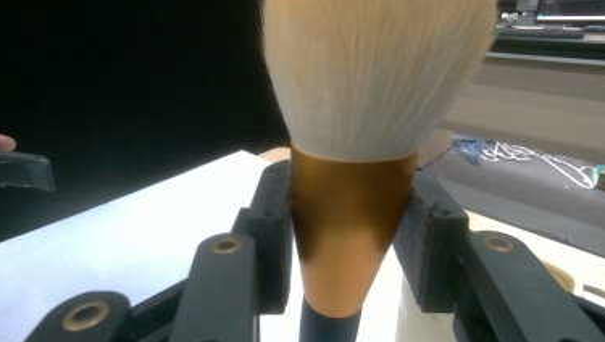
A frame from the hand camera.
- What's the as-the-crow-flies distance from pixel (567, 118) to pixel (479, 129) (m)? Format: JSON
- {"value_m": 0.317}
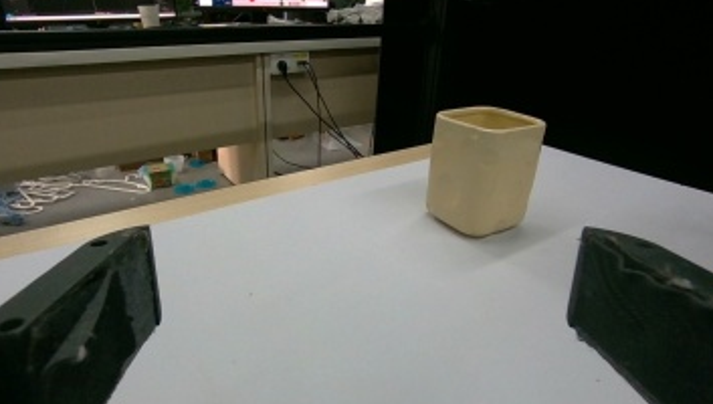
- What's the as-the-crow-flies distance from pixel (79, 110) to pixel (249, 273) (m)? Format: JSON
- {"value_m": 1.327}
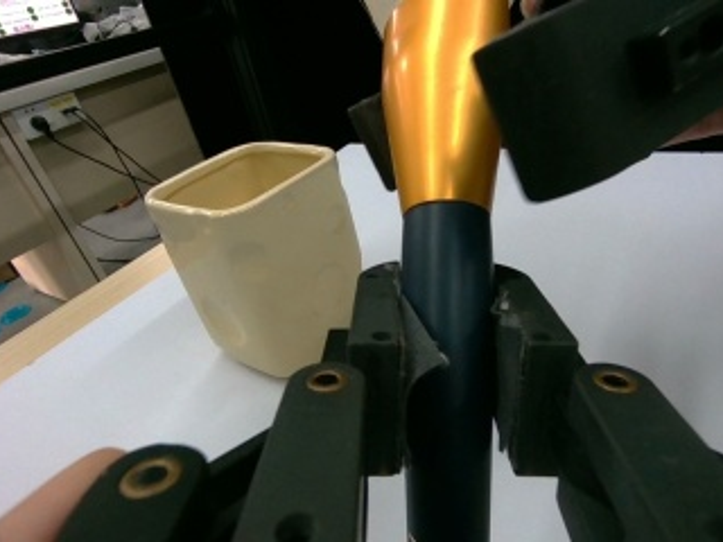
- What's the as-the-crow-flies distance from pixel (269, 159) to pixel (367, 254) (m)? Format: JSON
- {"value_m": 0.120}
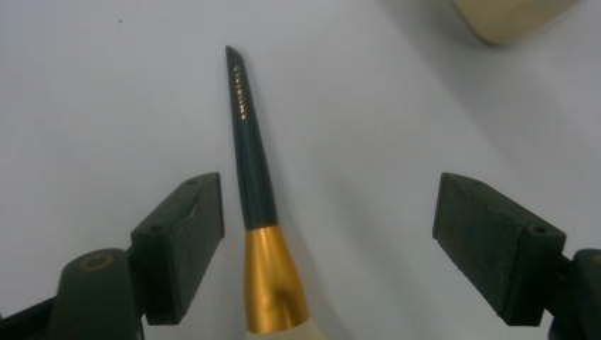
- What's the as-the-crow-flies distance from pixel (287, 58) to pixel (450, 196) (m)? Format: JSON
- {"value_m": 0.115}
